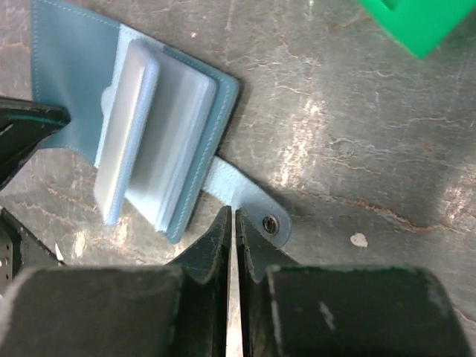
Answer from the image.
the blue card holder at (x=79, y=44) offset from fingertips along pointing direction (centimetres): 11
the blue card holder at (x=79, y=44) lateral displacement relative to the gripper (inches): 4 left
